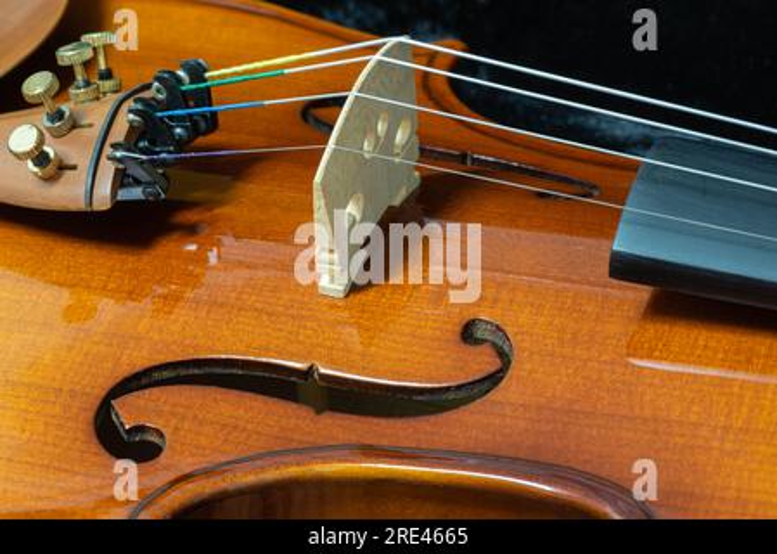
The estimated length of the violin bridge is 0.040 metres.
